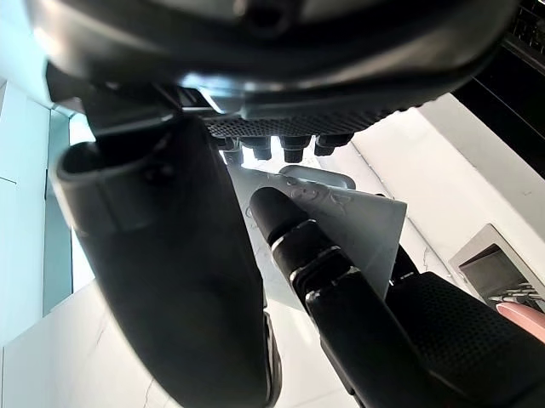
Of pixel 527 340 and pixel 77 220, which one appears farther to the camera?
pixel 527 340

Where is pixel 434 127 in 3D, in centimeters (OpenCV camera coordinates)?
(19.4, -9.7, 31.6)

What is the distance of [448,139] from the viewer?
0.988 feet

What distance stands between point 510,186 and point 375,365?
0.29 meters

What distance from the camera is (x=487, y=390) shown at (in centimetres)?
6.8

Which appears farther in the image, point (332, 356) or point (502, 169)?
point (502, 169)

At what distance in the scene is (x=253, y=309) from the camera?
0.231ft

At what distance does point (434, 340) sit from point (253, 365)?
0.05 metres

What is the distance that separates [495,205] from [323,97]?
1.068 ft

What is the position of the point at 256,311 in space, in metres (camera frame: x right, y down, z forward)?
(-0.006, 0.030, 0.072)

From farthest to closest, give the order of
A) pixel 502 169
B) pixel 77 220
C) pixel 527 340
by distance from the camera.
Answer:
pixel 502 169, pixel 527 340, pixel 77 220

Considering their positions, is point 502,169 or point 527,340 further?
point 502,169

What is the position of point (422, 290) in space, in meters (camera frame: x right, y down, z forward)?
(0.052, 0.030, 0.092)

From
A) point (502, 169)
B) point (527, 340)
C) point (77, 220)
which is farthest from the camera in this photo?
point (502, 169)

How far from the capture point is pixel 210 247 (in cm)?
6.2

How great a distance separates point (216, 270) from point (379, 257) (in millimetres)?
61

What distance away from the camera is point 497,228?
0.30 metres

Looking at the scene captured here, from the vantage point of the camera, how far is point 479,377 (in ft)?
0.23

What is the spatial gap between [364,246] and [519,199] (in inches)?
10.14

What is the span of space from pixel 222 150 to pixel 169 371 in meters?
0.08

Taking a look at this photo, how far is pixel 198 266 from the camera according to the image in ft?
0.20

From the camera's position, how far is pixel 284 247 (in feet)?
0.29

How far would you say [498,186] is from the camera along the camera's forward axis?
0.26 metres
